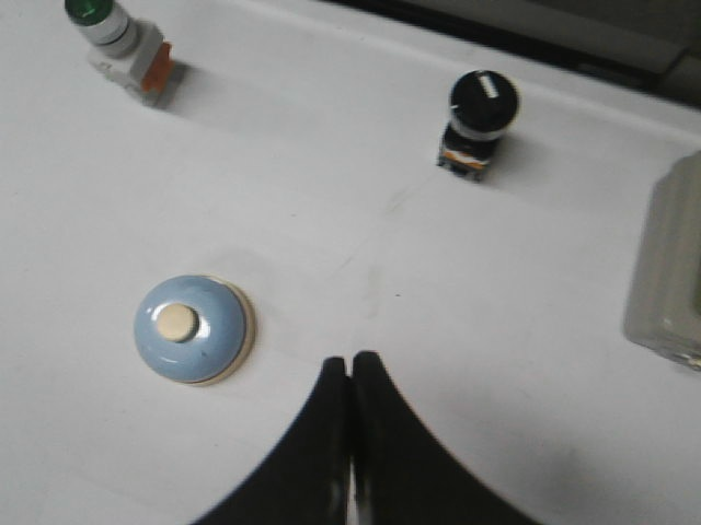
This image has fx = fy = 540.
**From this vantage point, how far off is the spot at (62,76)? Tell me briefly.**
The spot at (62,76) sits about 36.5 cm away.

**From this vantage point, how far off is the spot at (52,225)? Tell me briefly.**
The spot at (52,225) sits about 33.6 cm away.

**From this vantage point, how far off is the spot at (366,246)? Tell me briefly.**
The spot at (366,246) sits about 32.3 cm away.

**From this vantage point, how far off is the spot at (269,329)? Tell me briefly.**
The spot at (269,329) sits about 31.4 cm away.

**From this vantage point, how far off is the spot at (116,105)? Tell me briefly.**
The spot at (116,105) sits about 35.9 cm away.

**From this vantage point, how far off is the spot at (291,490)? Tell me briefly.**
The spot at (291,490) sits about 6.7 cm away.

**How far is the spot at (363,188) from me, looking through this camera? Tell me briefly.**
Estimated at 33.2 cm.

